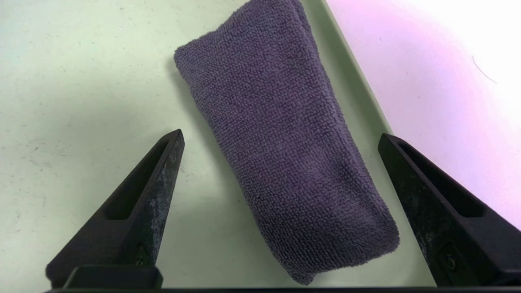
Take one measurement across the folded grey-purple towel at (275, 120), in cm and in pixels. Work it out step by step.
Real span ≈ 11.2 cm
Edges: (230, 16), (339, 268)
Span in pixels = √((339 − 230)² + (268 − 16)²) = 275 px
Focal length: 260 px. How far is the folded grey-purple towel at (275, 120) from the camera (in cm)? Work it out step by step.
Depth = focal length × real span ÷ span in pixels = 260 × 11.2 ÷ 275 = 10.6 cm
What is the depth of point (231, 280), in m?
0.130
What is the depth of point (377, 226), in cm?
9.7
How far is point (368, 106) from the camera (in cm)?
15.2
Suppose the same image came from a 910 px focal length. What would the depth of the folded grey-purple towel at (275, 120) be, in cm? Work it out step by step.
Depth = focal length × real span ÷ span in pixels = 910 × 11.2 ÷ 275 = 37.1 cm
